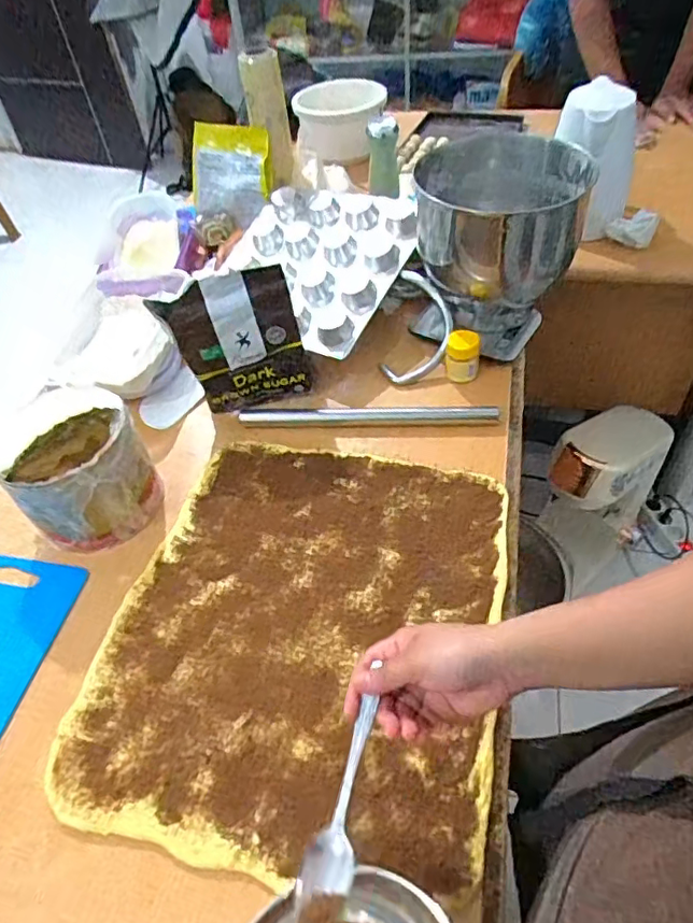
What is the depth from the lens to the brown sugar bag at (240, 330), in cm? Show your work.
Edges: (151, 312), (284, 274)
Physical span across the view ≈ 18.1 cm
Span in the image = √((284 − 151)² + (312 − 274)²) = 138 px
Focal length ≈ 600 px
Distance from the camera = focal length × physical span ÷ span in the image = 600 × 18.1 ÷ 138 = 78.7 cm
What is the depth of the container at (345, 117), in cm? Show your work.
Edges: (291, 103), (386, 103)
Physical span across the view ≈ 21.7 cm
Span in the image = 386 − 291 = 95 px
Distance from the camera = focal length × physical span ÷ span in the image = 600 × 21.7 ÷ 95 = 137.1 cm
